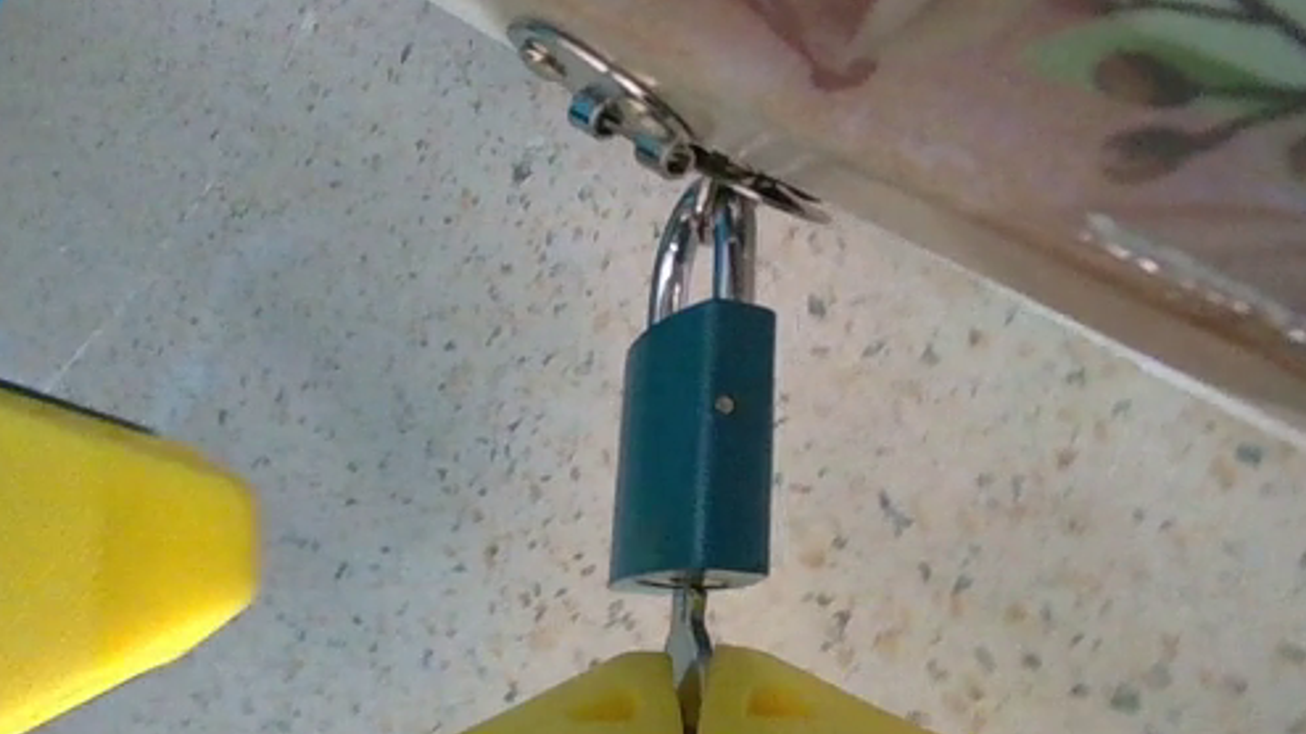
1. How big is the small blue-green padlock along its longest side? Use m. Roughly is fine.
0.04 meters.
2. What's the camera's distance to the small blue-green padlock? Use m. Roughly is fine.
0.09 meters.
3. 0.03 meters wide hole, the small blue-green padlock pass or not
Yes.
